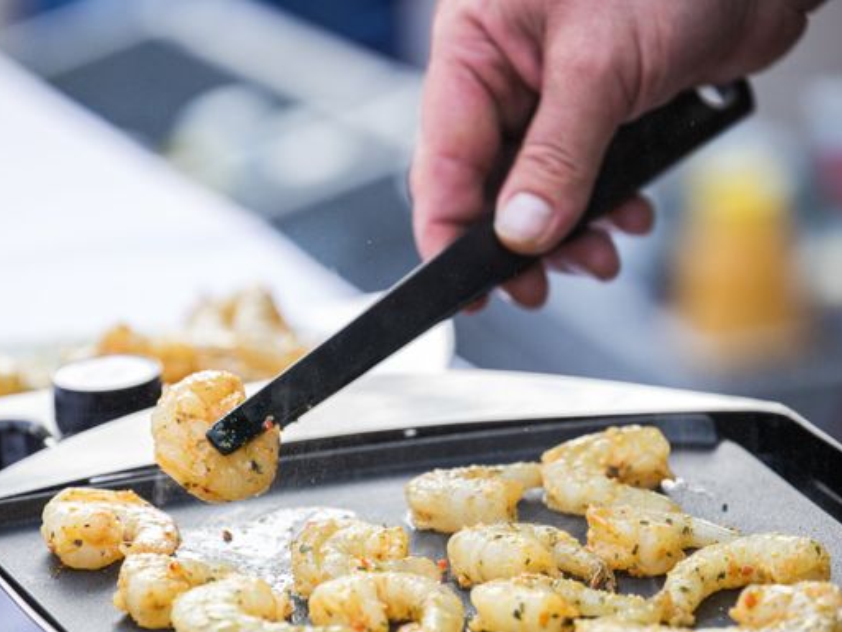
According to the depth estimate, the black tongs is 81.6cm from the camera.
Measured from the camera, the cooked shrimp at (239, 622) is 66.4cm away.
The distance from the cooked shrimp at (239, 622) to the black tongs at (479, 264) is 20.3cm.
